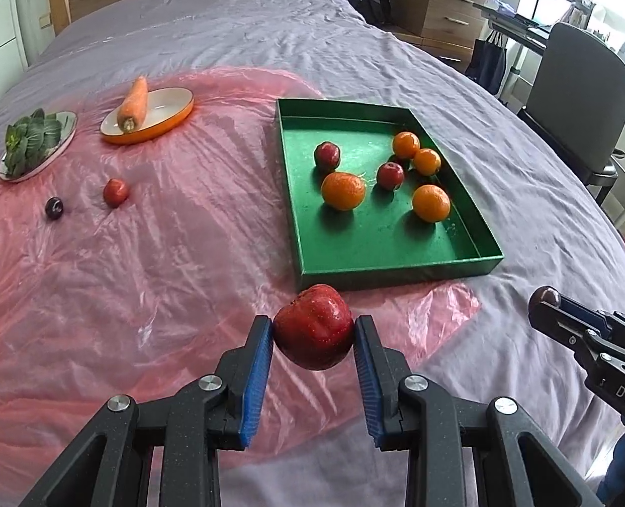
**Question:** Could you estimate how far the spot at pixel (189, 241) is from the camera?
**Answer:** The distance from the camera to the spot at pixel (189, 241) is 11.1 in.

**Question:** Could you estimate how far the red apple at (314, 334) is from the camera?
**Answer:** The distance from the camera to the red apple at (314, 334) is 4.3 in.

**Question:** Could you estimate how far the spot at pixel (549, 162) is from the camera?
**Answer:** The distance from the camera to the spot at pixel (549, 162) is 18.0 in.

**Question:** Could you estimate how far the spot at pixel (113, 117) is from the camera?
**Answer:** The distance from the camera to the spot at pixel (113, 117) is 16.5 in.

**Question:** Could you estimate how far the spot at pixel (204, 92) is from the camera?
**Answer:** The distance from the camera to the spot at pixel (204, 92) is 18.4 in.

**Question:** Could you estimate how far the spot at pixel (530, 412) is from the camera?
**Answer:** The distance from the camera to the spot at pixel (530, 412) is 7.8 in.

